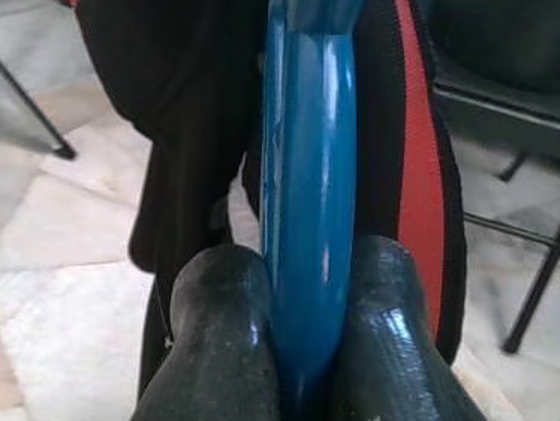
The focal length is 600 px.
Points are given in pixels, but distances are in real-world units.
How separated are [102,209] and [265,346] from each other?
0.983 m

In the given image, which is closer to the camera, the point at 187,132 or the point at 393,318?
the point at 393,318

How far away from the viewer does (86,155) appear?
42.58 inches

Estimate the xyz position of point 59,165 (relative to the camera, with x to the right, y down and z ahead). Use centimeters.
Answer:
(-39.2, -7.9, 105.3)

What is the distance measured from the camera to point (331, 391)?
70 millimetres

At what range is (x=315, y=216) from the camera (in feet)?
0.233

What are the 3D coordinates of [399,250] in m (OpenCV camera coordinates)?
(0.018, 0.006, 0.091)

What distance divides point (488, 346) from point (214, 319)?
3.236 feet

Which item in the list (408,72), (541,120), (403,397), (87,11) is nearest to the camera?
(403,397)

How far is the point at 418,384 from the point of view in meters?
0.064

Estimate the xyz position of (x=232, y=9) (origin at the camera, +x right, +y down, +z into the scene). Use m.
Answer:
(-0.011, -0.044, 0.136)

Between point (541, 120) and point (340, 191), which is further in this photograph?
point (541, 120)

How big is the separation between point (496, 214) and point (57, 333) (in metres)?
0.850

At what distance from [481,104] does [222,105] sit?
0.640 metres

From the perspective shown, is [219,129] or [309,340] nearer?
[309,340]

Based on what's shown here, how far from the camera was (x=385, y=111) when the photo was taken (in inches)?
5.06

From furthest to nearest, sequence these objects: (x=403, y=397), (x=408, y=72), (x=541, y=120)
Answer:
(x=541, y=120) → (x=408, y=72) → (x=403, y=397)

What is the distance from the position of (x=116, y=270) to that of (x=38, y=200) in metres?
0.197

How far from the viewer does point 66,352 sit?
821 mm

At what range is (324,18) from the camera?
7.2 centimetres

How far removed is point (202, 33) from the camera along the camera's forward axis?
5.70 inches

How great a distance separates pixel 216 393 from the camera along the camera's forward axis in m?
0.060

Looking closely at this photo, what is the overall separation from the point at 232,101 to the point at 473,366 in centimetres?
89.0
